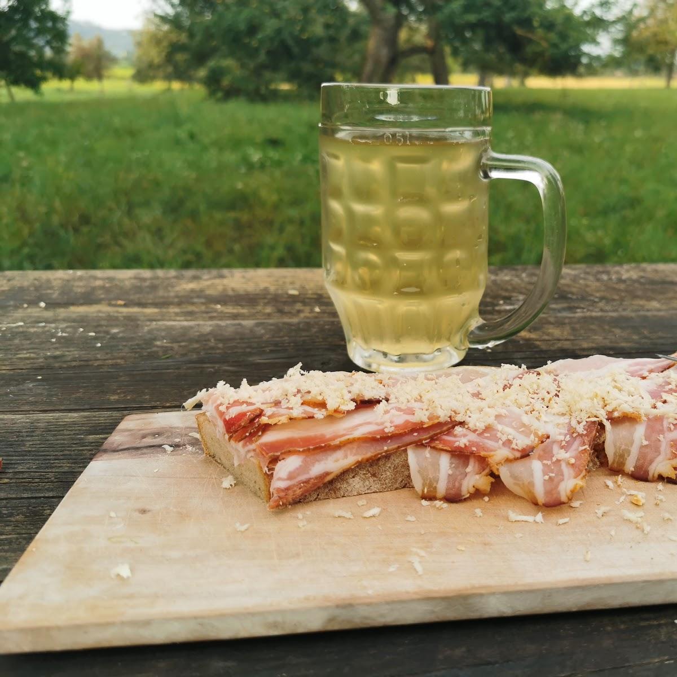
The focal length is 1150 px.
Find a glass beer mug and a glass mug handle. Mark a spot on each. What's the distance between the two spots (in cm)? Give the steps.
Glass beer mug: pixel (419, 223), depth ≈ 61.0 cm
Glass mug handle: pixel (550, 244), depth ≈ 62.2 cm
Difference in the image plane ≈ 7.3 cm
Depth difference = 62.2 - 61.0 = 1.2 cm
Total distance = sqrt(difference in the image plane^2 + depth difference^2) = sqrt(7.3^2 + 1.2^2) = 7.4 cm
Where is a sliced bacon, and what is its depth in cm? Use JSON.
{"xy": [334, 431], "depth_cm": 52.0}
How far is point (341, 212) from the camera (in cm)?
63.0
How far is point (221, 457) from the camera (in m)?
0.536
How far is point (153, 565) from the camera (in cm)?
46.4
